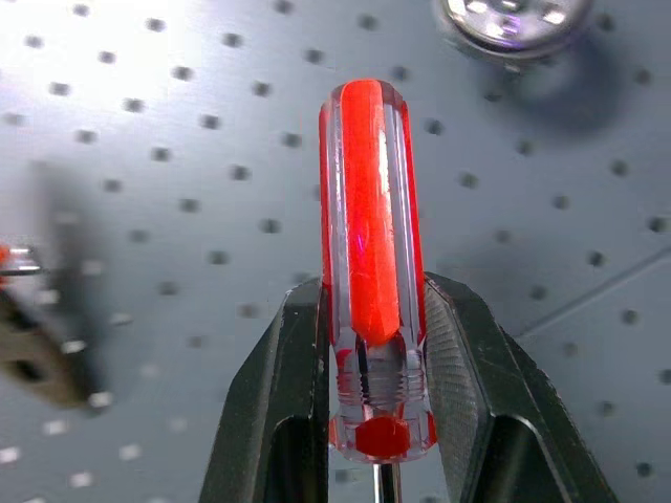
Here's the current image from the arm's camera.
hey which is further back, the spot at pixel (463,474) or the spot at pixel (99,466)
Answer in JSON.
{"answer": "spot at pixel (99,466)"}
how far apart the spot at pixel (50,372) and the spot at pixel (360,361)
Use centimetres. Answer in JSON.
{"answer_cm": 12.6}
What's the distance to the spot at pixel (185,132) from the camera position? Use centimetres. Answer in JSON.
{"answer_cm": 15.7}
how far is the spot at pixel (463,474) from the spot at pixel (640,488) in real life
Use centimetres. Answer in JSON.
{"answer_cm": 13.7}
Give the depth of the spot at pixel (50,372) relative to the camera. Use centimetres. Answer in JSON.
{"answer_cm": 14.8}
